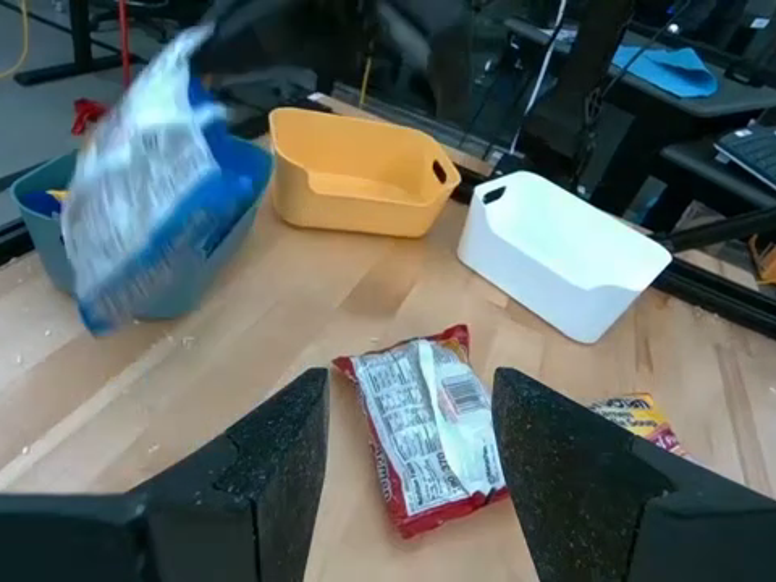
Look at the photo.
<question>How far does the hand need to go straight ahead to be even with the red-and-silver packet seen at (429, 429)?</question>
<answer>It's 8.2 in.</answer>
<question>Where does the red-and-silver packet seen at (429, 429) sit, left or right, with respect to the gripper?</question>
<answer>From what I can see, right.</answer>
